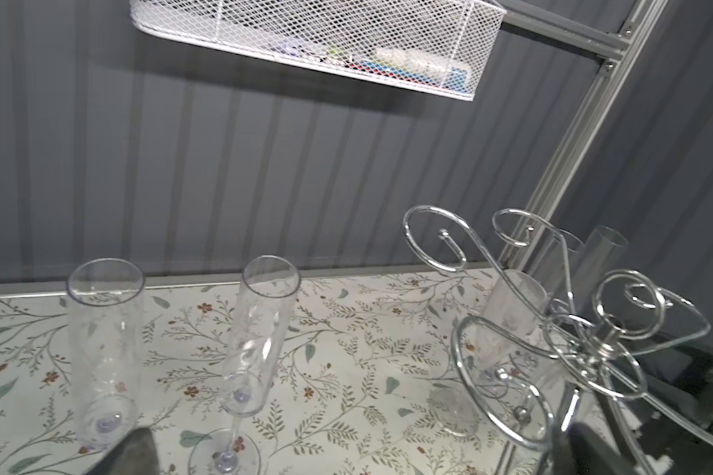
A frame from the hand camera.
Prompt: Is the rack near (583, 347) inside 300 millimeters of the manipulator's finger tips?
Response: Yes.

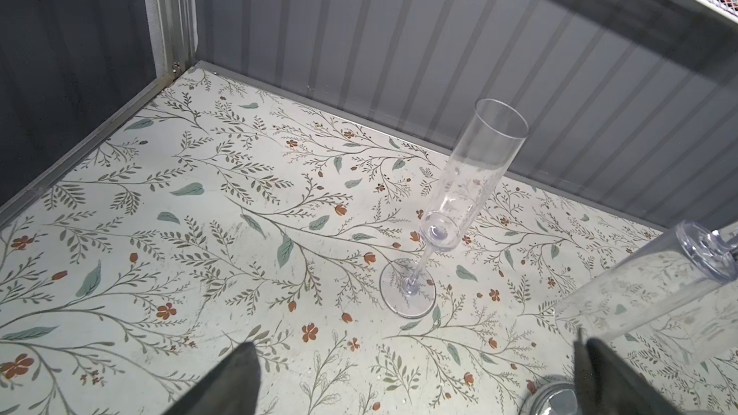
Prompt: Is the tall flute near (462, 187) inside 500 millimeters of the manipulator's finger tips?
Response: Yes.

